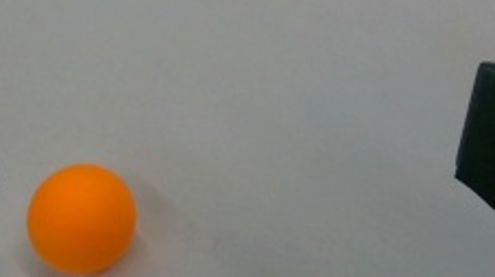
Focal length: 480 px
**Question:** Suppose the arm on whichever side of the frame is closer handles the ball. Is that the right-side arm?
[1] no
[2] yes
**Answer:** 1

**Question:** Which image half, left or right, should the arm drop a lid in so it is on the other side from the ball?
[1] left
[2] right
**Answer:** 2

